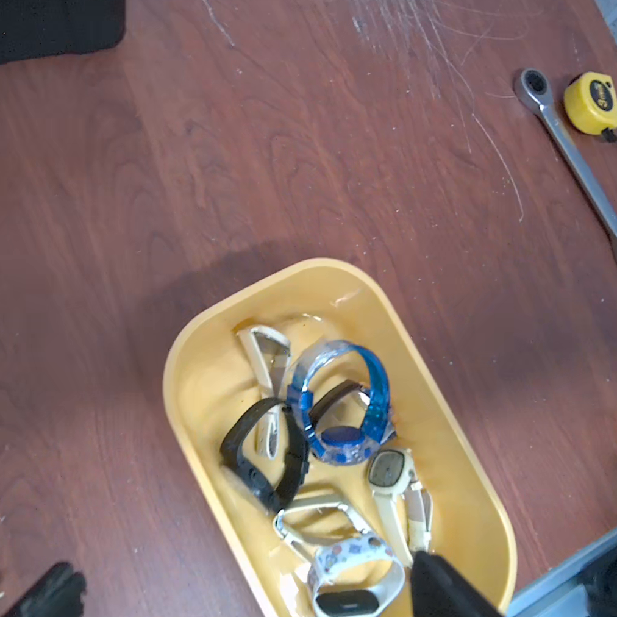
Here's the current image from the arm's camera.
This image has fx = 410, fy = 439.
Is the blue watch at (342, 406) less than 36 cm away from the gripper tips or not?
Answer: Yes.
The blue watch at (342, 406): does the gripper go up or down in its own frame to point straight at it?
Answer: Down.
